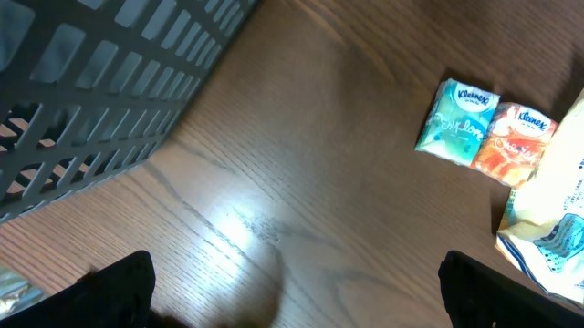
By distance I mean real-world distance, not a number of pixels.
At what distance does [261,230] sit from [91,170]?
18.0 cm

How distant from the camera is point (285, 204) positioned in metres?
0.33

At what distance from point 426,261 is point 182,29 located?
12.97 inches

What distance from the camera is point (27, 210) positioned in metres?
0.17

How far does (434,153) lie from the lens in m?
0.29

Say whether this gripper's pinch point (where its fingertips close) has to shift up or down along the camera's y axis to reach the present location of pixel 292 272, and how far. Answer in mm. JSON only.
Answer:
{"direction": "down", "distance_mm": 91}

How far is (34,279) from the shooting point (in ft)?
1.16

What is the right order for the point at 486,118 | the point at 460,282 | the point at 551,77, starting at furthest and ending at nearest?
1. the point at 551,77
2. the point at 486,118
3. the point at 460,282

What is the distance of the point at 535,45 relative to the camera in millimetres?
300

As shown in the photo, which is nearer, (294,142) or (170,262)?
(294,142)

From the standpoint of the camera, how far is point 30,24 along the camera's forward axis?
10.4 centimetres

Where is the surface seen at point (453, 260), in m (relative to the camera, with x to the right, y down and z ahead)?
(0.048, 0.029, 0.088)

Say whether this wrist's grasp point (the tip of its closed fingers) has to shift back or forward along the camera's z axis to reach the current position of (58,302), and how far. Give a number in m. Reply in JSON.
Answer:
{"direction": "back", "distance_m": 0.033}

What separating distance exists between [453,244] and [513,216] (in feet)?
0.22

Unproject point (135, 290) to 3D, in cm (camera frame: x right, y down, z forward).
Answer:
(-4.6, 3.7, 8.6)

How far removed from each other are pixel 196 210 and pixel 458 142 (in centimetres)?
28.3

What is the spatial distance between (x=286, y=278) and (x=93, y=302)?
11.53 inches

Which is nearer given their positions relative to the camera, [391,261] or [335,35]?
[335,35]

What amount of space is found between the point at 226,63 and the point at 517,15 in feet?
0.99

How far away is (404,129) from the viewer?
31.6 cm

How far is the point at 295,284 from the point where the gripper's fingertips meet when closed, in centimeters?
26.8

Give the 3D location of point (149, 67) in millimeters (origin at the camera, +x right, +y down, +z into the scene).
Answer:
(-95, -64, 193)

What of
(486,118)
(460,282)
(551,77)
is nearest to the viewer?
(460,282)

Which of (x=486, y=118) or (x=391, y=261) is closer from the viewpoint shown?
(x=486, y=118)

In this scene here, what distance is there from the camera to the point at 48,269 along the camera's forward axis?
0.35 meters

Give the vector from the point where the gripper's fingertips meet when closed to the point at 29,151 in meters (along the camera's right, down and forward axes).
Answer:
(-0.128, -0.040, 0.048)

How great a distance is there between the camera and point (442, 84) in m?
0.29
